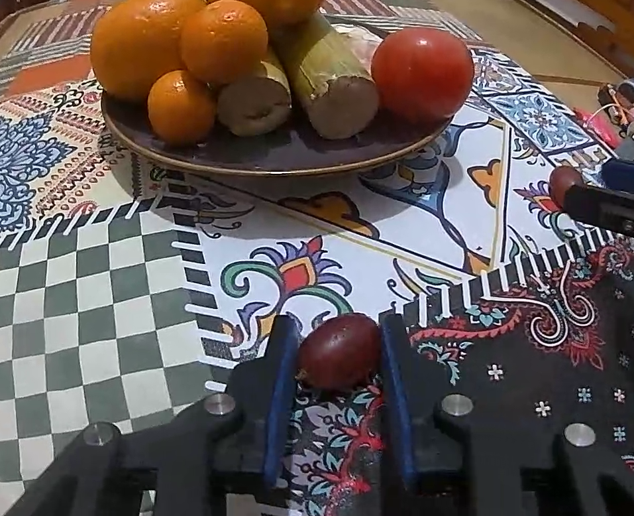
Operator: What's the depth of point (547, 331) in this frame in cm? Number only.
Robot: 13.9
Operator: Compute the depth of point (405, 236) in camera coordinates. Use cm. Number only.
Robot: 16.6
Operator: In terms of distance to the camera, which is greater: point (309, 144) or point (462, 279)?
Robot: point (309, 144)
